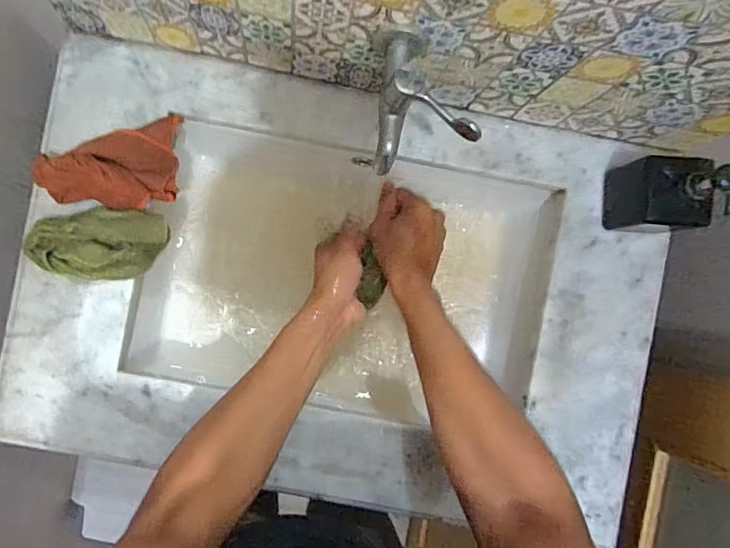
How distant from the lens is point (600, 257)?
0.57 meters

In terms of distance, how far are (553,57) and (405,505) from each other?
0.46 metres

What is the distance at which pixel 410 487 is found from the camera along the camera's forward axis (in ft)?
1.74

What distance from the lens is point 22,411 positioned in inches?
18.52

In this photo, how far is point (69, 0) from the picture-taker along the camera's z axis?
0.43m

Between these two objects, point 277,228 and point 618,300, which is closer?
point 618,300

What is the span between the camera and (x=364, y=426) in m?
0.54

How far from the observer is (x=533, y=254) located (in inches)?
25.34

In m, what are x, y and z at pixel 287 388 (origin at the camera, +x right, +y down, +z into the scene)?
(-0.074, 0.106, 0.436)

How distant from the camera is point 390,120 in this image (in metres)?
0.42

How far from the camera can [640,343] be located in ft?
1.92

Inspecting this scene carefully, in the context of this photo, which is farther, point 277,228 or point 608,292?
point 277,228

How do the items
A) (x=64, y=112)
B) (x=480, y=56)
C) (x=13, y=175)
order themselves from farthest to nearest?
(x=13, y=175) > (x=64, y=112) > (x=480, y=56)

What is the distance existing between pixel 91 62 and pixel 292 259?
0.33 m

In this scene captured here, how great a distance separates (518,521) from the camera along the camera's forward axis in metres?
0.36

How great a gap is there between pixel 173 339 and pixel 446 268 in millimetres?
387

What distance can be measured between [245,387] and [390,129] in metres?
0.26

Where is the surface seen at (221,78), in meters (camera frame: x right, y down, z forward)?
(-0.161, -0.215, 0.514)

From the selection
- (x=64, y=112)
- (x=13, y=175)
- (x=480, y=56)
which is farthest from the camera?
(x=13, y=175)

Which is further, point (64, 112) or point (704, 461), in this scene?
point (704, 461)

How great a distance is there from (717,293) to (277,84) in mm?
578

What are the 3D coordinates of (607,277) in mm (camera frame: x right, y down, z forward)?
(262, 5, 575)

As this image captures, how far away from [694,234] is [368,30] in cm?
53.0
